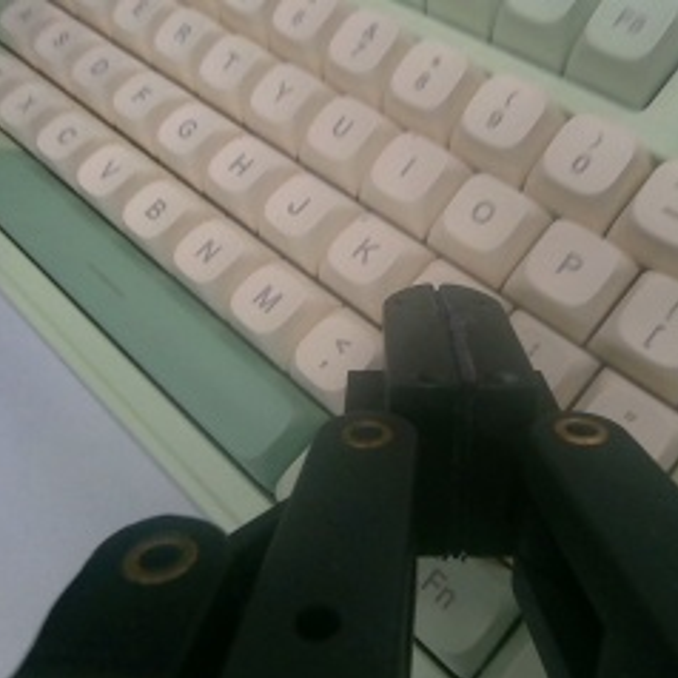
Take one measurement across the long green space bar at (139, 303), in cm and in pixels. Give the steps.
Actual size ≈ 1.7 cm
Edge pixels: (110, 336), (166, 274)
Size in pixels = √((166 - 110)² + (336 - 274)²) = 84 px
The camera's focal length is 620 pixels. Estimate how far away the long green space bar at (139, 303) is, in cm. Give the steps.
Depth = focal length × actual size / size in pixels = 620 × 1.7 / 84 = 12.5 cm
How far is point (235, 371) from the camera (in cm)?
11.9
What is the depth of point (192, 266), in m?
0.128
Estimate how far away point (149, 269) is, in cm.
13.4
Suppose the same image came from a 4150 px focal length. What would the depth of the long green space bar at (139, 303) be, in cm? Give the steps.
Depth = focal length × actual size / size in pixels = 4150 × 1.7 / 84 = 84.0 cm
